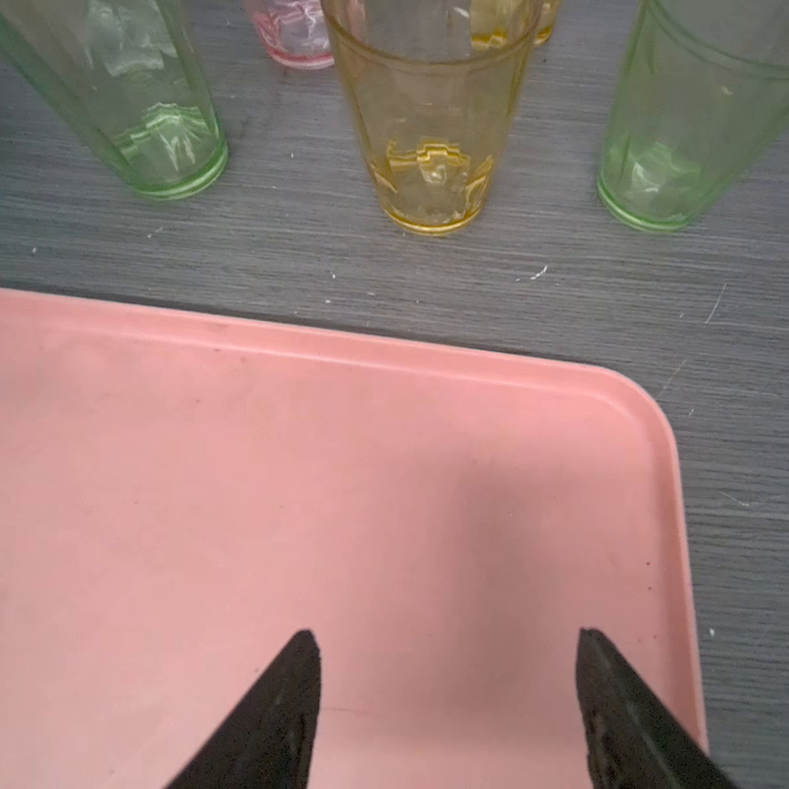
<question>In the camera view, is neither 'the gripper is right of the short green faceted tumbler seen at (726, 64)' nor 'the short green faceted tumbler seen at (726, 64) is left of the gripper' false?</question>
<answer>No</answer>
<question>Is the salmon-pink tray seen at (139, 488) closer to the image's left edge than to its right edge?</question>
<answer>Yes</answer>
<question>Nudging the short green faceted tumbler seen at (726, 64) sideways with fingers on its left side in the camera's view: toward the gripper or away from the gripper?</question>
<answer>Away from the gripper</answer>
